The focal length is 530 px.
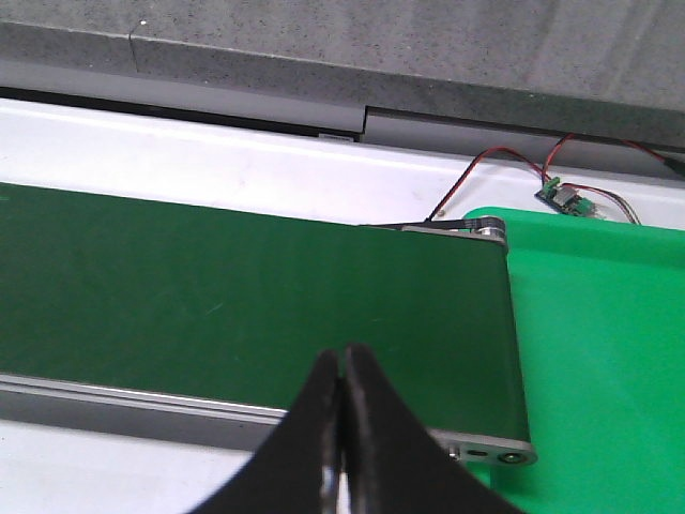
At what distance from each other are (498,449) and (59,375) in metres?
0.248

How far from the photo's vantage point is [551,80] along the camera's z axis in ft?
1.627

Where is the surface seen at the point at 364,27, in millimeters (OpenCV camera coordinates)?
(26, -220, 537)

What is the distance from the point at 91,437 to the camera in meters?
0.344

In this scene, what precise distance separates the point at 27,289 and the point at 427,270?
0.851 ft

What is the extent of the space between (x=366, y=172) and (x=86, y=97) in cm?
30.8

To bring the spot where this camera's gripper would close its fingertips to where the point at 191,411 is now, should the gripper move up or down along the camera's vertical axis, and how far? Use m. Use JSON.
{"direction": "down", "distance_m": 0.062}

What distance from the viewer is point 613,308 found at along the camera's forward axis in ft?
1.436

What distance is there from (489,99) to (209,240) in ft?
0.962

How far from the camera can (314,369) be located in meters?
0.100

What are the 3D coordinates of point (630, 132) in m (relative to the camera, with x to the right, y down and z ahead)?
(0.275, -0.106, 0.500)

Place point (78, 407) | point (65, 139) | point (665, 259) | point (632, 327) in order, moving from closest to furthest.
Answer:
point (78, 407) → point (632, 327) → point (665, 259) → point (65, 139)

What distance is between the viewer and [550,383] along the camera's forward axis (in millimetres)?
388

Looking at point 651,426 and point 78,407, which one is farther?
point 651,426

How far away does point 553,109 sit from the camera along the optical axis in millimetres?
493

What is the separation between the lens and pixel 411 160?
1.808ft

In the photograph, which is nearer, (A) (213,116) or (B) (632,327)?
(B) (632,327)

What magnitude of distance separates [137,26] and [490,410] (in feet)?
1.489

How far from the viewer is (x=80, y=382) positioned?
0.978 feet

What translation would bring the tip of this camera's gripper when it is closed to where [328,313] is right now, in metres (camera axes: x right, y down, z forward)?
(-0.010, 0.012, 0.222)

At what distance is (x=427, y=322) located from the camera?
13.38 inches

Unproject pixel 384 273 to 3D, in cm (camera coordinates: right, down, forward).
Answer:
(3.2, 2.0, 36.3)

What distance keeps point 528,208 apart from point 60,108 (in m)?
0.493

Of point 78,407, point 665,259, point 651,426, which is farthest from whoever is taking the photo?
point 665,259

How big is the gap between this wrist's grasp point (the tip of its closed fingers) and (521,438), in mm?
216

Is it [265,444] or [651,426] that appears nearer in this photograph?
[265,444]

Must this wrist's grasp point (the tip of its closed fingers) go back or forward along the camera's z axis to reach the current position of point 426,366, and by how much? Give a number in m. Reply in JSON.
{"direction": "forward", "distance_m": 0.203}
